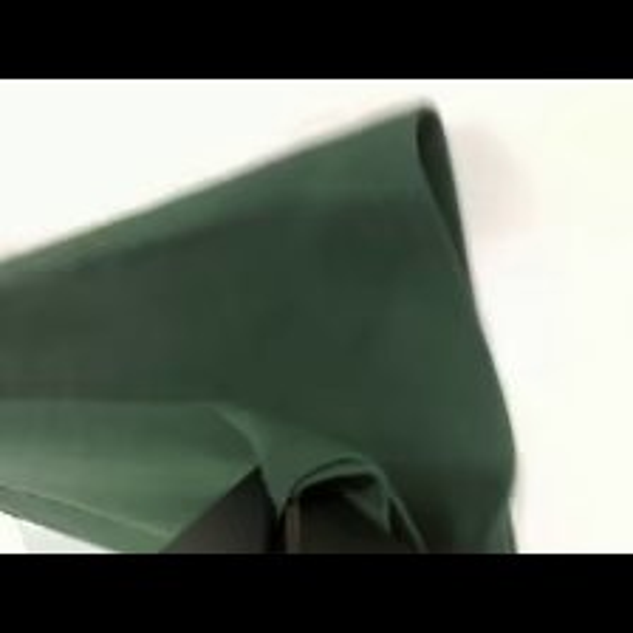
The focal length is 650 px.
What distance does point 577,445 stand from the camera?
18.9 cm

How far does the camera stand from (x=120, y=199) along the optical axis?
0.282 metres

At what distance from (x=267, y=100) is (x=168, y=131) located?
5.2cm

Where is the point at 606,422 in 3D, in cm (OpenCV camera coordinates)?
(9.3, 2.0, 18.2)

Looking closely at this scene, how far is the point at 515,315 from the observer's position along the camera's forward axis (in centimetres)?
18.8

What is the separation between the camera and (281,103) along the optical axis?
21.5 cm

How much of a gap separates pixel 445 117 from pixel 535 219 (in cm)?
3.8

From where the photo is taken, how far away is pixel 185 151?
24.9 cm

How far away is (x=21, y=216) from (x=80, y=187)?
0.181ft

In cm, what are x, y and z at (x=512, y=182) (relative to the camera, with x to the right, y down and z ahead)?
(6.4, -4.5, 17.4)

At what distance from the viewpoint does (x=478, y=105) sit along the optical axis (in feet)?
0.573

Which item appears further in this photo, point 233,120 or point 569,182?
point 233,120

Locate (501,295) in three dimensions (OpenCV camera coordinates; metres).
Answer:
(0.066, -0.016, 0.189)

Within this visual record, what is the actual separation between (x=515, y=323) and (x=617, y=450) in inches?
1.77

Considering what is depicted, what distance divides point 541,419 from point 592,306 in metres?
0.038

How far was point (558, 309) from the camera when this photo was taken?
180mm

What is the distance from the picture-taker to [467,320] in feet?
0.647

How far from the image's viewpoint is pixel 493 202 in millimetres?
181

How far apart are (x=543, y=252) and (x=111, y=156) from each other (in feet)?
0.602
